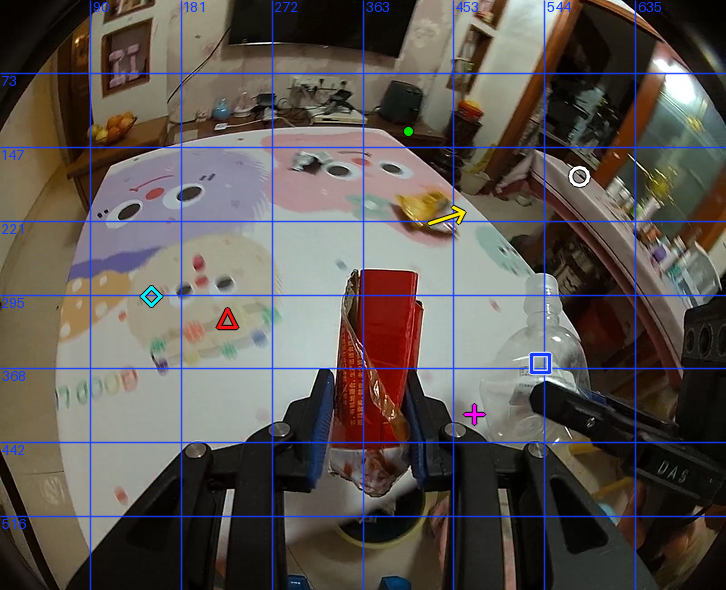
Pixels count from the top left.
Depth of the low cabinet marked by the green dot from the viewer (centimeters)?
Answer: Around 151.9 centimetres
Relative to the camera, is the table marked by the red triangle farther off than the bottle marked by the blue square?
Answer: Yes
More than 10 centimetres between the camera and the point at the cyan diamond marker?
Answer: Yes
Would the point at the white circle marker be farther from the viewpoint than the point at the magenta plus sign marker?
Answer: Yes
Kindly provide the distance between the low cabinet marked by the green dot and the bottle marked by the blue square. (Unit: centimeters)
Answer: Around 181.6 centimetres
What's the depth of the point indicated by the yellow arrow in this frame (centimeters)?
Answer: Around 44.3 centimetres
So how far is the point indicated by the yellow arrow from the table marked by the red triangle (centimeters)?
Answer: Around 40.4 centimetres
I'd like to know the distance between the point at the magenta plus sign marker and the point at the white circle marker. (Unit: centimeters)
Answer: Around 129.3 centimetres
